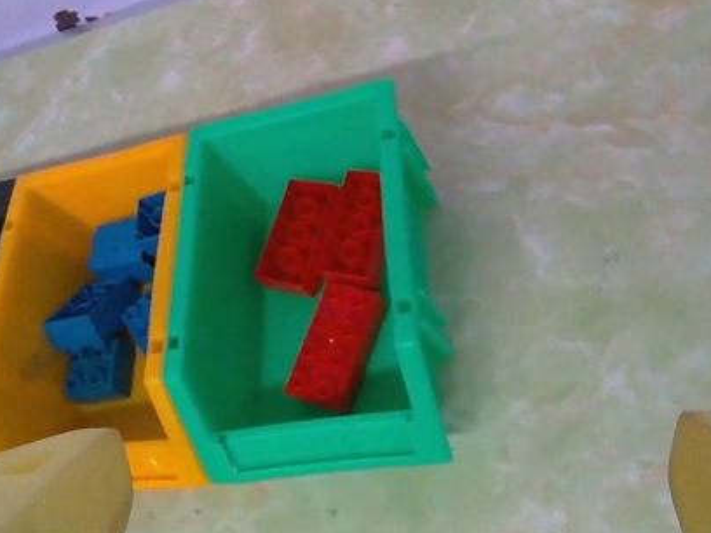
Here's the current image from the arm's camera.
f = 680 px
If the wrist turned the camera away from the green container @ [237, 330], would it be turning right or left? right
Does the left side of the frame lie nearer to the green container @ [237, 330] than the right side does? yes
